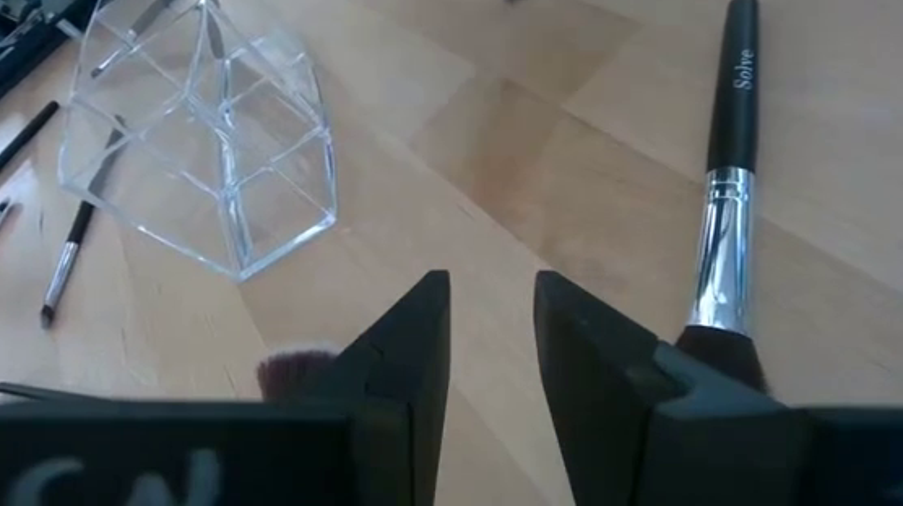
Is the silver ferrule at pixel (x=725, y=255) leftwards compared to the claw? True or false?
false

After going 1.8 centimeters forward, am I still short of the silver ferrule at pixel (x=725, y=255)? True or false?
true

